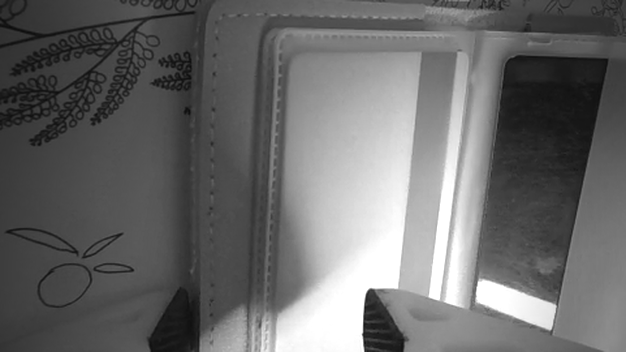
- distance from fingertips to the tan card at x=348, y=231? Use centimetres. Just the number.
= 2.3
